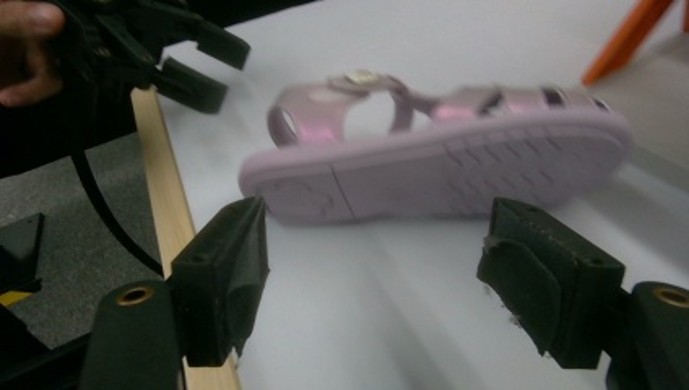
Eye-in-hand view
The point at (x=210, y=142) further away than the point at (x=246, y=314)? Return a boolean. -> True
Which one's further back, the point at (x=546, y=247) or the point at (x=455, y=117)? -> The point at (x=455, y=117).
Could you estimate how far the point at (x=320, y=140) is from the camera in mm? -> Roughly 159 millimetres.
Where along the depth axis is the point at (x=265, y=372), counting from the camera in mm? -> Roughly 150 millimetres.
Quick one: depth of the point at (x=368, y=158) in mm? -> Roughly 149 millimetres.
